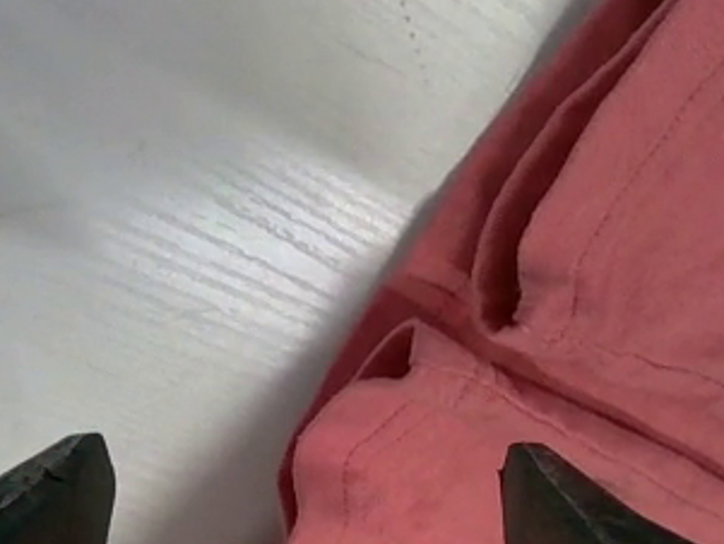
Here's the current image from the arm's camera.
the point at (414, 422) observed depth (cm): 20.2
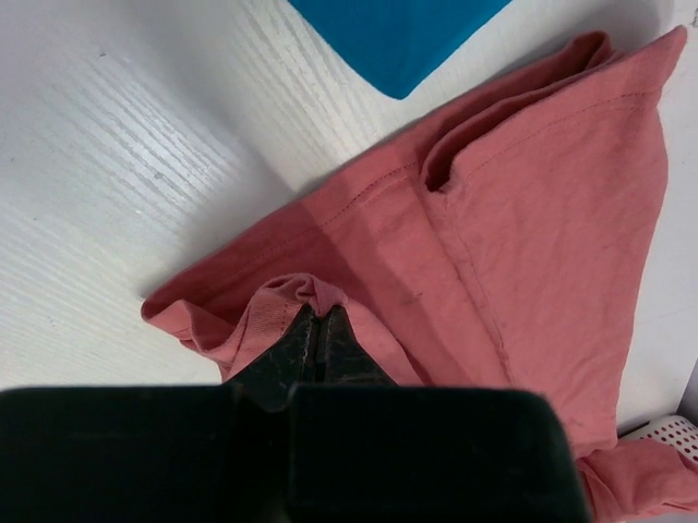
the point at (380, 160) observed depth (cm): 17.2
